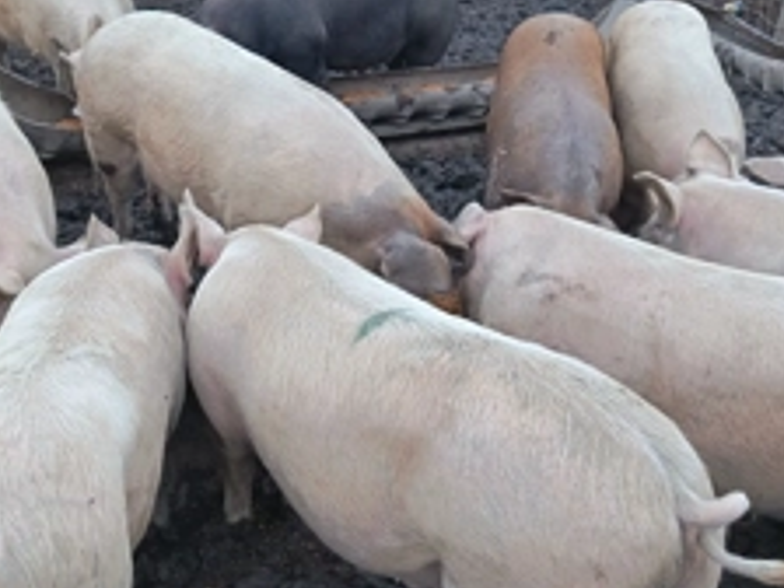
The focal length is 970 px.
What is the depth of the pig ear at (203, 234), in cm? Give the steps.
Edges: (187, 188), (213, 264)
True size: about 18.1 cm
Size in the image = sqrt((213 - 187)^2 + (264 - 188)^2) = 80 px
Distance from the camera = focal length * true size / size in the image = 970 * 18.1 / 80 = 219.5 cm
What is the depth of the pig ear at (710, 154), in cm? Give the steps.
Edges: (686, 163), (739, 163)
True size: about 14.2 cm
Size in the image = 739 - 686 = 53 px
Distance from the camera = focal length * true size / size in the image = 970 * 14.2 / 53 = 259.9 cm
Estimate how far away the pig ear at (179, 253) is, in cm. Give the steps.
Edges: (183, 201), (183, 304)
True size: about 23.2 cm
Size in the image = 304 - 201 = 103 px
Distance from the camera = focal length * true size / size in the image = 970 * 23.2 / 103 = 218.5 cm
